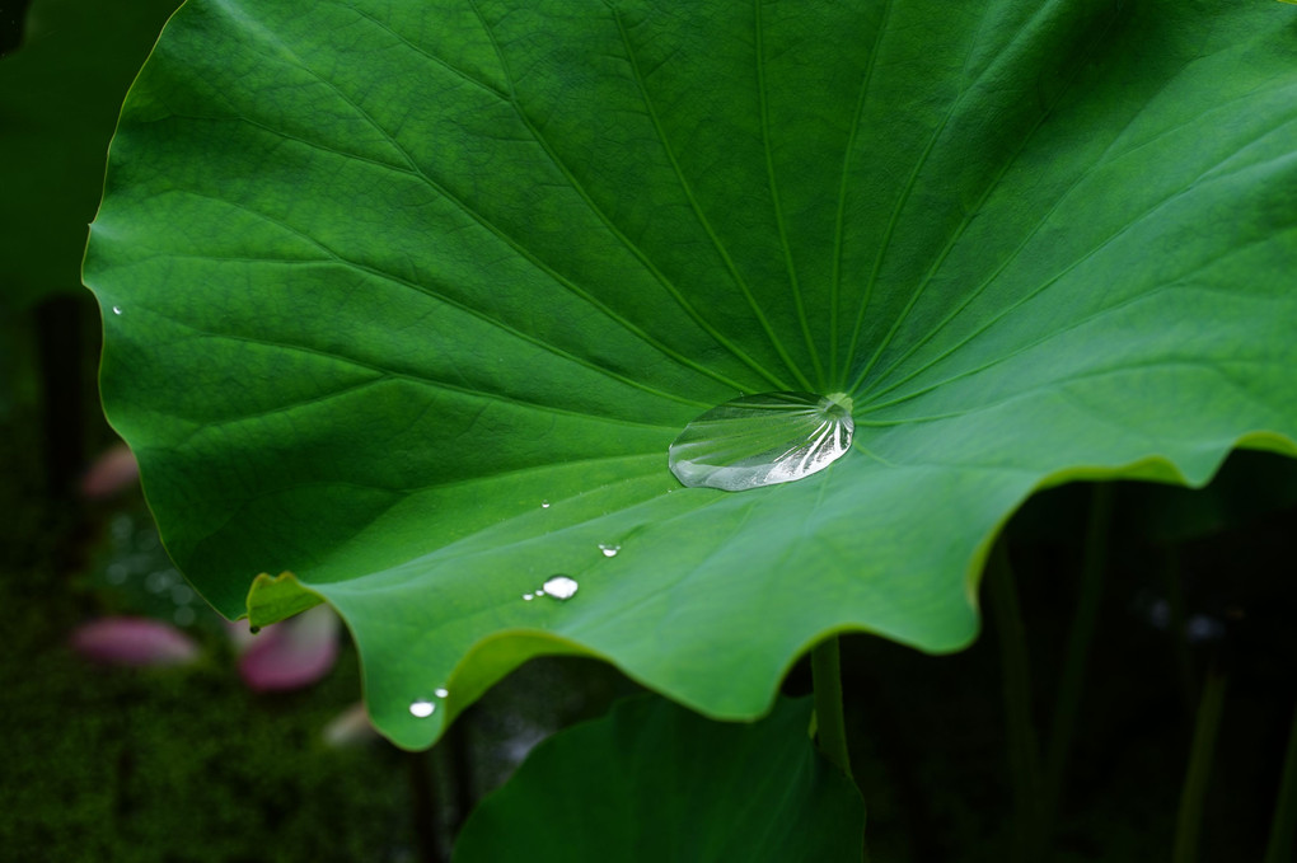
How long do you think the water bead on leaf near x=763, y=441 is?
51 mm.
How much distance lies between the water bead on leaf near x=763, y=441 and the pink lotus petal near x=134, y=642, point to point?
561 mm.
